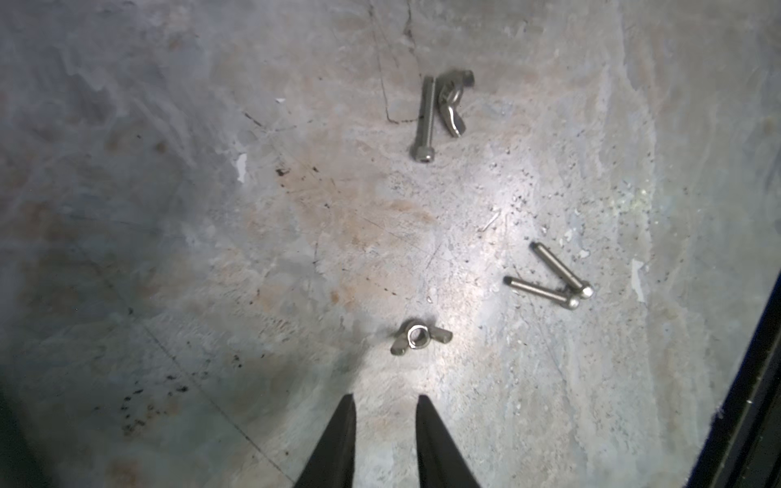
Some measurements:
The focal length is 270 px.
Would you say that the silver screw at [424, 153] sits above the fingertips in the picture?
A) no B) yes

B)

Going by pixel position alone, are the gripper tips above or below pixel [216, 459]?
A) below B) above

B)

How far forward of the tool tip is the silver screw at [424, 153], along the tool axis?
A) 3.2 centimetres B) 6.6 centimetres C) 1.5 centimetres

B)

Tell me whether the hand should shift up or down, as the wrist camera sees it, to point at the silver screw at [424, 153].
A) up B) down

A)

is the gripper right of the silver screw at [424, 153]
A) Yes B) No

B)

